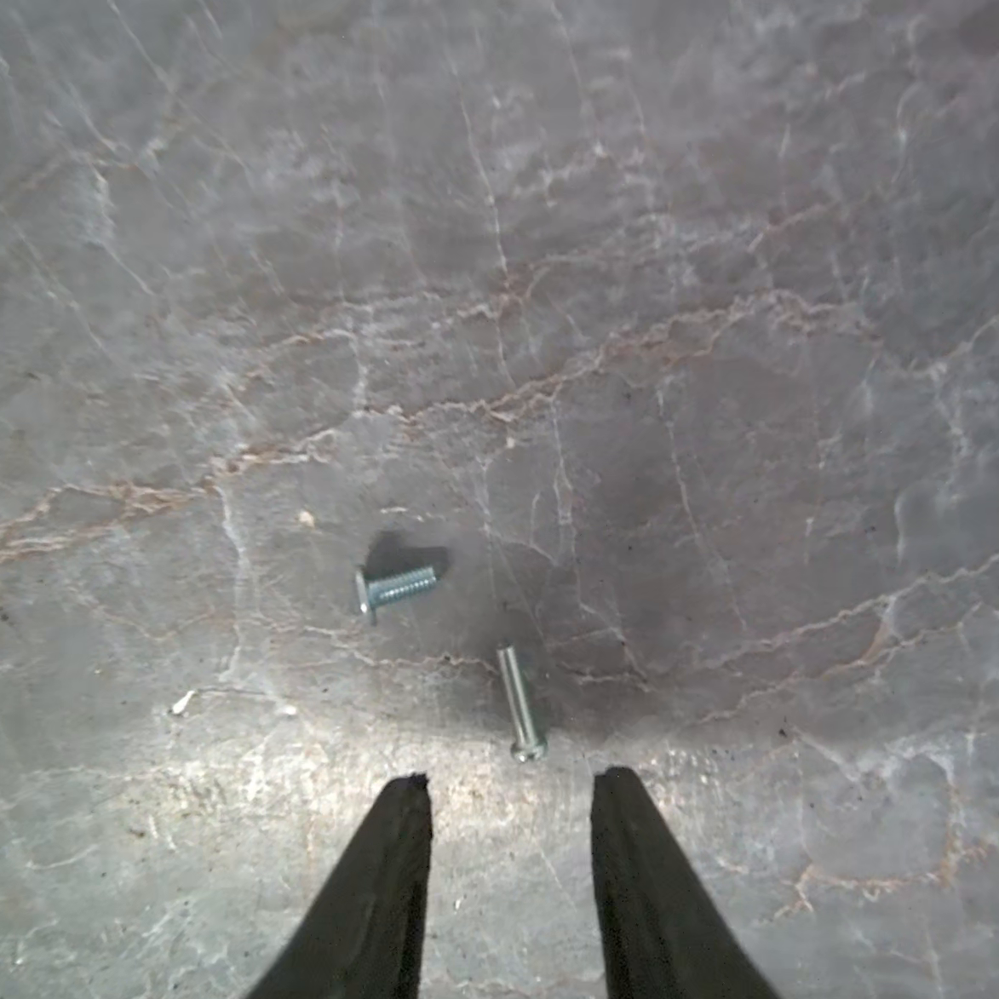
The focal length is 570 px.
Question: how far left-right is the stubby screw located at (x=406, y=583) relative to the hand
Give it in cm.
Answer: Left: 2.2 cm

Question: How far does the TCP still need to travel forward to reach the level of the stubby screw located at (x=406, y=583)? Give it in cm.
Answer: 3.3 cm

